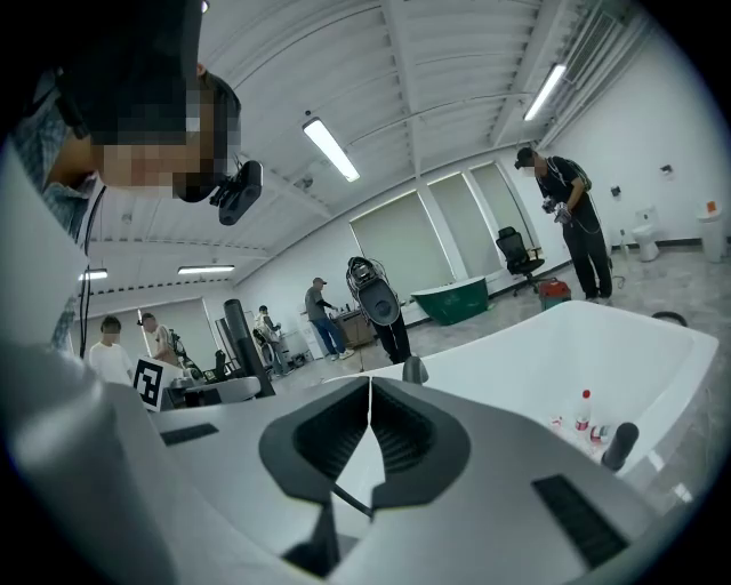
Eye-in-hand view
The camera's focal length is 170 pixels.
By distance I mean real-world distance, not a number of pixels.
- Give an estimate of the distance between point (271, 215) and point (272, 298).
- 2.30 metres
- What's the spatial distance between point (527, 277) and point (411, 218)?
- 2.42 metres
- Would point (411, 218) be farther from the viewpoint than point (272, 298)? True or false?
- false
- What's the distance to point (271, 215) from the camera position?
- 2.68 metres
- Let me know the depth of point (492, 368).
- 0.61 metres
